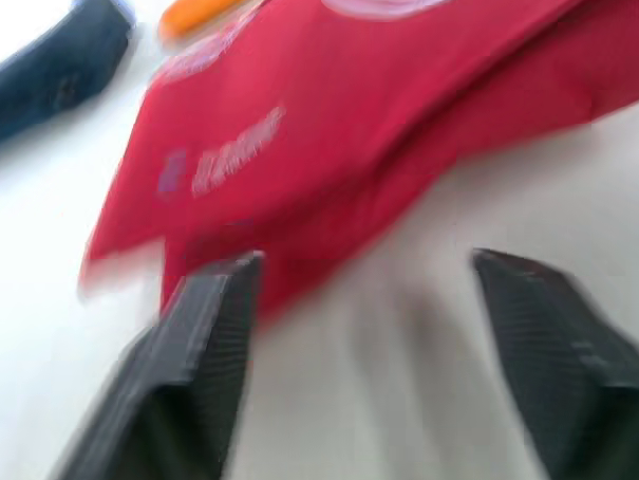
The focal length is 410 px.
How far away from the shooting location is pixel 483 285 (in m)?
0.102

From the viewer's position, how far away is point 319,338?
133mm

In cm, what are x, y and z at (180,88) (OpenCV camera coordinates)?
(-6.1, -6.7, 18.2)

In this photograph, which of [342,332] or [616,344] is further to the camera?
[342,332]

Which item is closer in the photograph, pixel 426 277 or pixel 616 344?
pixel 616 344

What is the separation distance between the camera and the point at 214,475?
69 millimetres

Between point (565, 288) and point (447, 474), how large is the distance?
5.5 centimetres

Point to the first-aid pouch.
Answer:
[331, 126]

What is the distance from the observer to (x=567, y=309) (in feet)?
0.224

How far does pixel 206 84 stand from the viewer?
0.587 ft

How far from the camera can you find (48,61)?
359mm

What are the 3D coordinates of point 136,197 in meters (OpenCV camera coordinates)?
(-0.066, -0.016, 0.149)

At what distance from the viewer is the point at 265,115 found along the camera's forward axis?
0.150 metres

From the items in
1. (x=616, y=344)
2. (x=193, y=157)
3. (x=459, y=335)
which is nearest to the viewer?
(x=616, y=344)

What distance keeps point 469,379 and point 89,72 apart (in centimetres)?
40.8

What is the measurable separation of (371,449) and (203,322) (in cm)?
6.9

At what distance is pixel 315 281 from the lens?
0.143m

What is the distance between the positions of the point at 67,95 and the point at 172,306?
0.400 m
